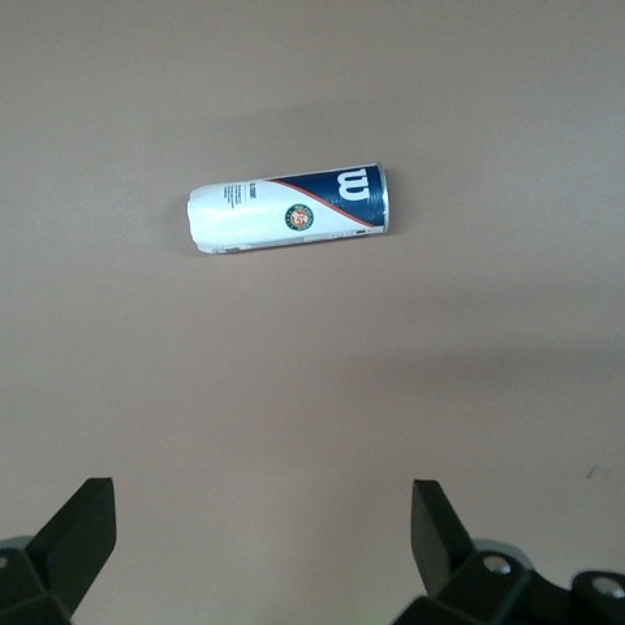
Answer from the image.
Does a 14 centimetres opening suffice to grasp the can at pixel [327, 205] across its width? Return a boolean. true
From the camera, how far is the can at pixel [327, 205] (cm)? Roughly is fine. 52 centimetres
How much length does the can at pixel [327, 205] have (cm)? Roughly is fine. 21 centimetres
